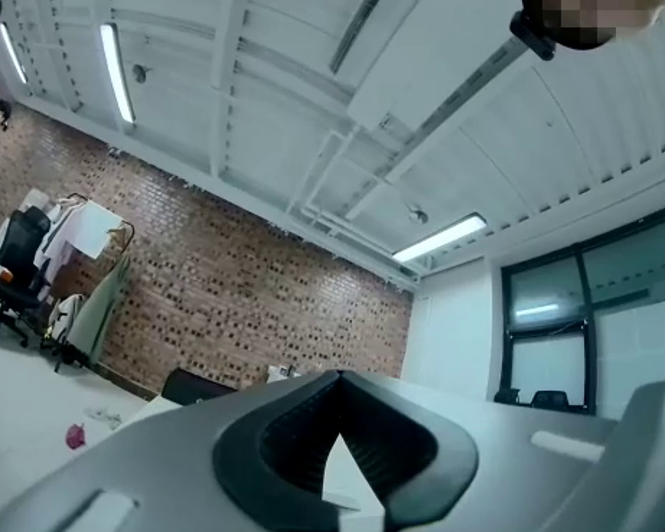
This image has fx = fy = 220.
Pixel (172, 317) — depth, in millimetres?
Roughly 1907 mm.
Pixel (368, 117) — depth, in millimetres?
Roughly 1309 mm.
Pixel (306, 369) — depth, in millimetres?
Roughly 2335 mm.
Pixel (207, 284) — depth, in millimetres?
Roughly 2153 mm.
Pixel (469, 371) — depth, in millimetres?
Roughly 1949 mm.
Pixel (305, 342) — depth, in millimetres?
Roughly 2426 mm.
